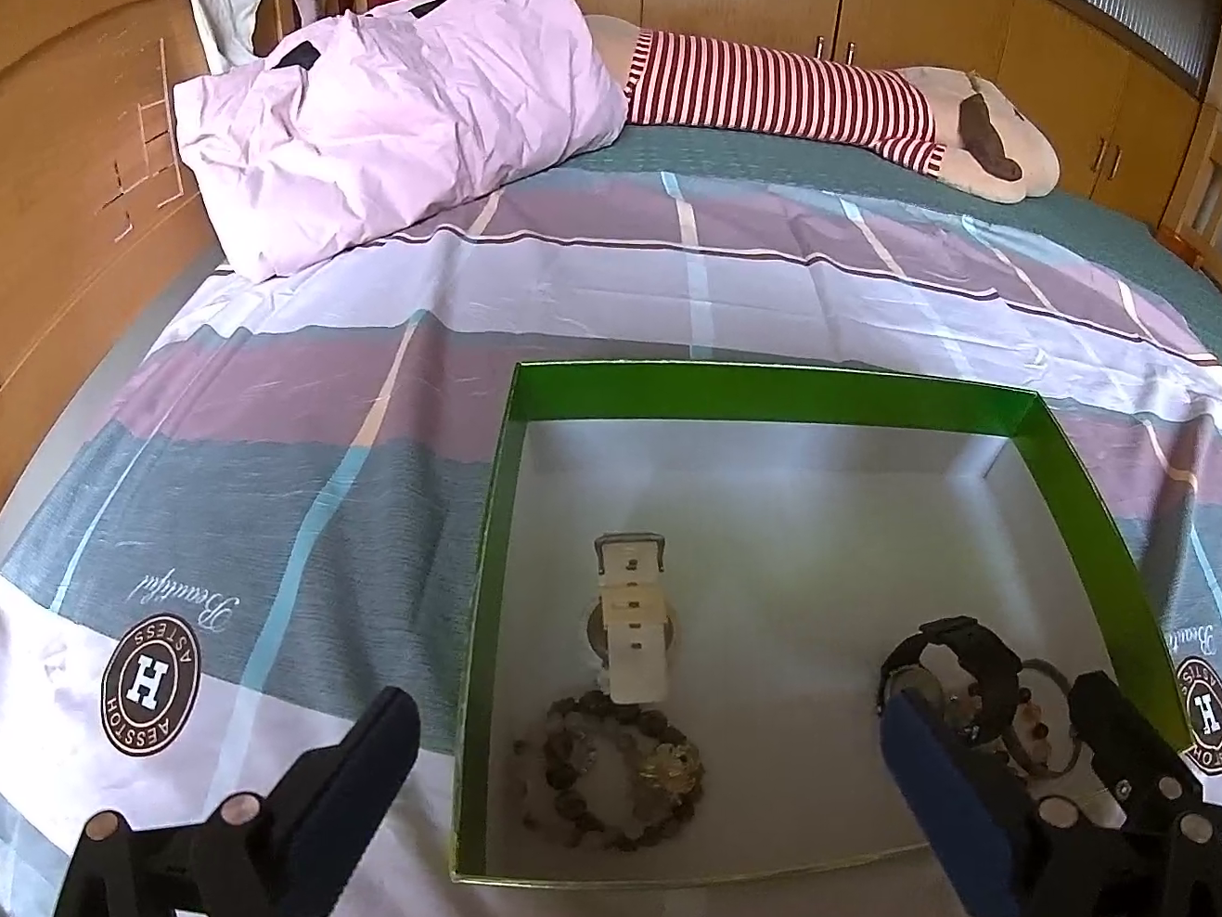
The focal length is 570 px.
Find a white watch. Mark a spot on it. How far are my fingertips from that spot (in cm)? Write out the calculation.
Where the fingertips would meet: at (646, 679), depth ≈ 13.1 cm
White watch: at (635, 632), depth ≈ 18.5 cm
Forward = object depth − fingertip depth = 18.5 − 13.1 = 5.4 cm
Right of the fingertips ≈ -0.4 cm
Down from the fingertips ≈ -0.1 cm
Total distance = √(forward² + right² + down²) = √(5.4² + (-0.4)² + (-0.1)²) = 5.4 cm
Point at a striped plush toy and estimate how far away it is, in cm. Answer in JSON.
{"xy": [834, 103], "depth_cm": 70.3}
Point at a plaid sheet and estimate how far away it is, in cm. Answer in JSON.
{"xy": [296, 460], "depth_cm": 29.5}
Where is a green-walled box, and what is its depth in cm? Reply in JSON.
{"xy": [769, 391], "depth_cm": 25.6}
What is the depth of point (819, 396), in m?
0.259
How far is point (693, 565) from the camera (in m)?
0.266
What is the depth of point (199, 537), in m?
0.259
